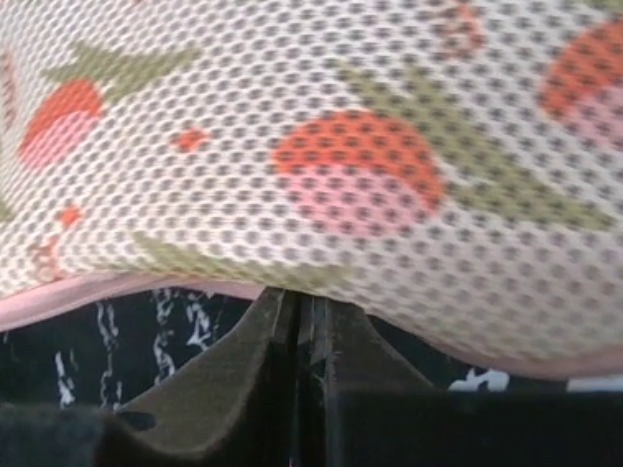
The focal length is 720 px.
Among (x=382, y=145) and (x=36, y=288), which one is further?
(x=36, y=288)

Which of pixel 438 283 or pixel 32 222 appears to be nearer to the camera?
pixel 438 283

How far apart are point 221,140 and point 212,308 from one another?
0.159 metres

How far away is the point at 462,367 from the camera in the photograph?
0.229 meters

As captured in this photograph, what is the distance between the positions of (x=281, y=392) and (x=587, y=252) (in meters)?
0.055

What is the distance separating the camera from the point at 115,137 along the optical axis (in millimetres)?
152

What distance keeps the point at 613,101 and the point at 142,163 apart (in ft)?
0.295

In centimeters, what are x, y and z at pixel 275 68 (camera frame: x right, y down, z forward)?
(-0.7, -3.2, 13.5)

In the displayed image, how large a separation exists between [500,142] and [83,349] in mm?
272

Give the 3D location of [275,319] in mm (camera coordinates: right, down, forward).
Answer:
(-6, 13, 113)

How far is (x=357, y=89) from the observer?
0.420 feet

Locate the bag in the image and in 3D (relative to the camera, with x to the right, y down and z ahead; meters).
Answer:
(434, 84), at (0.022, -0.026, 0.124)

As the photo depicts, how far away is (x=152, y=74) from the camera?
0.151m

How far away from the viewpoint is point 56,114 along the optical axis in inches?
6.51

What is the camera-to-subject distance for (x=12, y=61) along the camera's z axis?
0.602 ft

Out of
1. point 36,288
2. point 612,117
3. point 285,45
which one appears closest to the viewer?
point 612,117

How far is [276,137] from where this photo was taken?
133 millimetres

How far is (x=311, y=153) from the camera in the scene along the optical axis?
0.129 metres
